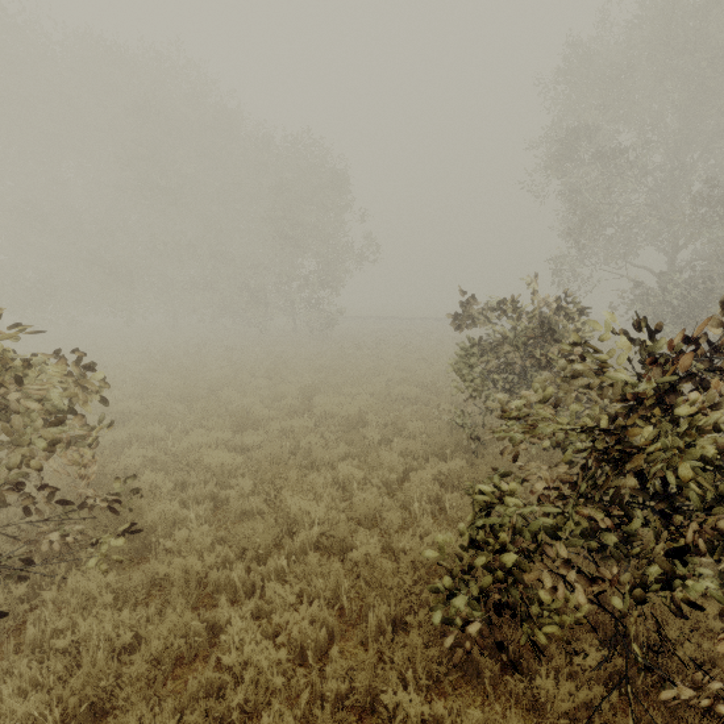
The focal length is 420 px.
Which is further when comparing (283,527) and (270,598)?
(283,527)

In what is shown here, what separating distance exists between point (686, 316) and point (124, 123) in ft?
96.8

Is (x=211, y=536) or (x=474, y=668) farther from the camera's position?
(x=211, y=536)

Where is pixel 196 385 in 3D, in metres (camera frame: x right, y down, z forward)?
(-5.39, 0.77, 14.14)

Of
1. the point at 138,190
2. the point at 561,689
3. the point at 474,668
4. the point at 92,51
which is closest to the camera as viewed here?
the point at 561,689

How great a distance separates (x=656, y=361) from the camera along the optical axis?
2944 mm

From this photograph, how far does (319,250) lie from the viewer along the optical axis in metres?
26.1

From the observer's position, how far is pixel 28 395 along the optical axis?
473 centimetres

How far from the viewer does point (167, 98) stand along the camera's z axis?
26413 millimetres

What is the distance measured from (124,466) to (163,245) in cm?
1982

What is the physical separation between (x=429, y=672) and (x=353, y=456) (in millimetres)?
5220

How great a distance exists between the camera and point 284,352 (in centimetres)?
2214

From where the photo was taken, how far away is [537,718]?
3432mm

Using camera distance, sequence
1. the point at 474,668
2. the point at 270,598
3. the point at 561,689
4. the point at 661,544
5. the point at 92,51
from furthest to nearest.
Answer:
the point at 92,51 → the point at 270,598 → the point at 474,668 → the point at 561,689 → the point at 661,544

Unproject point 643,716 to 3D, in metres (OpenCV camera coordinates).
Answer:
(2.45, 3.09, 3.49)

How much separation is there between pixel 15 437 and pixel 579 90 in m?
25.6

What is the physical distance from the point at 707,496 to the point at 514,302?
5.17m

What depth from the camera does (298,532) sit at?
5812 mm

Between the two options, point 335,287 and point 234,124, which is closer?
point 335,287

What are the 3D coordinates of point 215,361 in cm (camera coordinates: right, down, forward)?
(-610, -1, 1800)

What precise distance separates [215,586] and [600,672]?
418cm

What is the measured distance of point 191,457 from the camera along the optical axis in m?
7.67

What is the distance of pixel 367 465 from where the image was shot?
7.70 metres
